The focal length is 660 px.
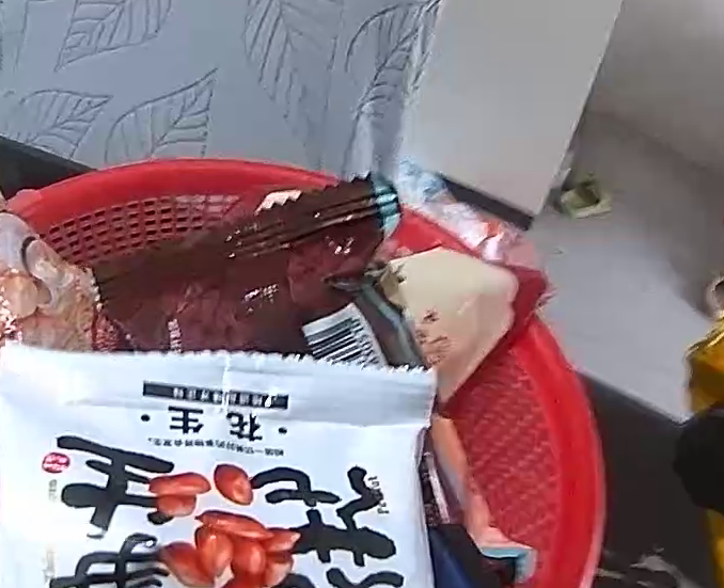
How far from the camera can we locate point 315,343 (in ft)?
0.383

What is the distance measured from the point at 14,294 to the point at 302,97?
0.383 metres

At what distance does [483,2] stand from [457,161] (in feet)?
1.386

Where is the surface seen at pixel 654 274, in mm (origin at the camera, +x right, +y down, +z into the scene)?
(825, -68, 1716)

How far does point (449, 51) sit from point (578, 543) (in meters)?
1.466

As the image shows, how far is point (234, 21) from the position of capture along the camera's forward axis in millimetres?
467

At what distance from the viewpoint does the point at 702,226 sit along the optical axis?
6.643ft

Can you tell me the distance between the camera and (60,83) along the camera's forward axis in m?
0.497

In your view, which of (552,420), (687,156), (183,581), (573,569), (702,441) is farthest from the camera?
(687,156)

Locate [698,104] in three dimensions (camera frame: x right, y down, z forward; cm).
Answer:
(134.7, -75.2, 226.3)

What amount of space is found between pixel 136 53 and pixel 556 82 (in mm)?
1171

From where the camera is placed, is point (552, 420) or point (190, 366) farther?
point (552, 420)

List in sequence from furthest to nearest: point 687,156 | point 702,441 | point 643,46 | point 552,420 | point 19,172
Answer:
point 687,156 → point 643,46 → point 19,172 → point 552,420 → point 702,441

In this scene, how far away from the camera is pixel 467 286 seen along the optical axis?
16.2cm

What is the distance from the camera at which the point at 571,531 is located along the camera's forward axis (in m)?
0.134

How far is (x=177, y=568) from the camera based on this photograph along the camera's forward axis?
0.082 m

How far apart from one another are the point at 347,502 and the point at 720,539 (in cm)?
7.3

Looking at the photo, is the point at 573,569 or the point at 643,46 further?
the point at 643,46

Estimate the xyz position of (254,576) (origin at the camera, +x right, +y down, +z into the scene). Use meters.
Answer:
(-0.014, 0.039, 0.084)

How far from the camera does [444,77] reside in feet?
4.907

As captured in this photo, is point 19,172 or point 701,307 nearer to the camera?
point 19,172

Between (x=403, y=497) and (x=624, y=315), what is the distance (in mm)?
1583

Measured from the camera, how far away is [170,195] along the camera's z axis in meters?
0.195
